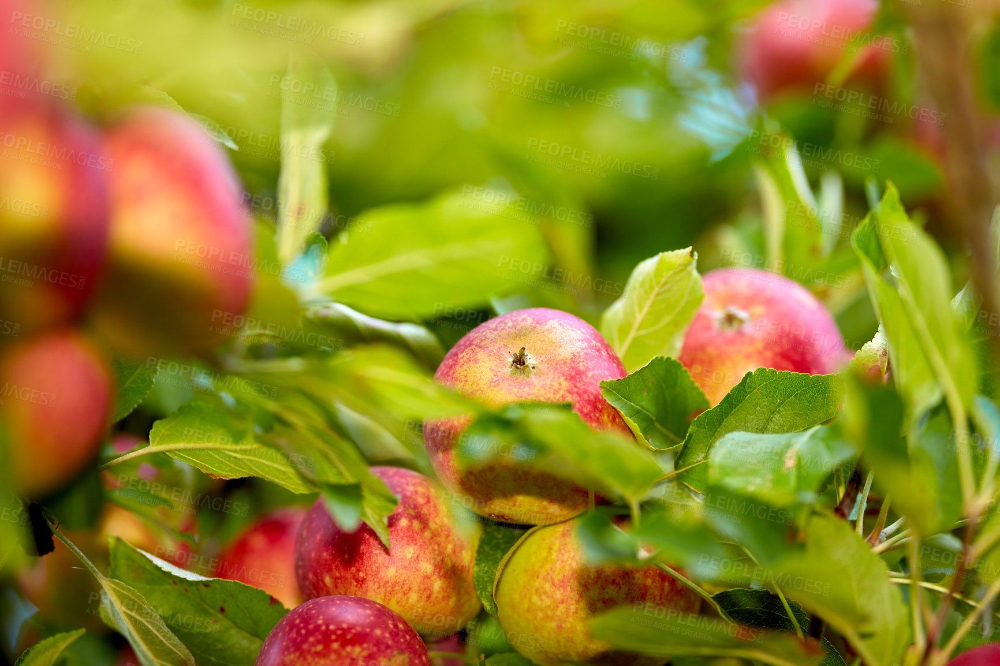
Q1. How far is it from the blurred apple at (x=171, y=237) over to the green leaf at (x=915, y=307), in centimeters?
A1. 22.1 cm

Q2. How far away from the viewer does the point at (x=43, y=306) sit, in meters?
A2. 0.343 m

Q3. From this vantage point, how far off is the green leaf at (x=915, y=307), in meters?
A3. 0.376 m

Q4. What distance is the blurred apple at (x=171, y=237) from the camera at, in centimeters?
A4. 35.3 cm

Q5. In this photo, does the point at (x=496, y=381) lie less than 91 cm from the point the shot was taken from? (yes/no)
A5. Yes

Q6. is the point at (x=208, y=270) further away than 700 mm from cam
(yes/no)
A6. No

